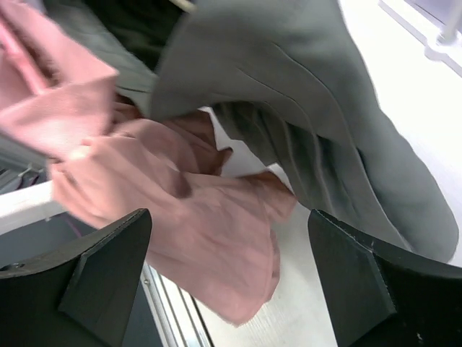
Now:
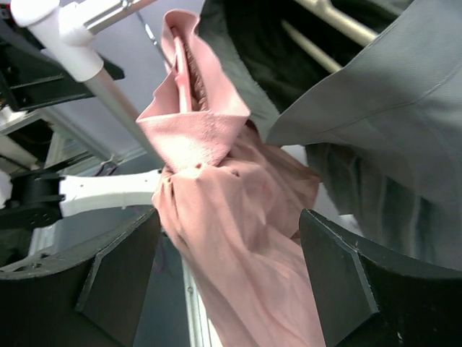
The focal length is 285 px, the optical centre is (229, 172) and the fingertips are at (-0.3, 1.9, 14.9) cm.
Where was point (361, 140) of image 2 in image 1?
[246, 92]
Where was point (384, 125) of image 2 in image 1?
[258, 72]
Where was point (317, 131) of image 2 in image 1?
[201, 93]
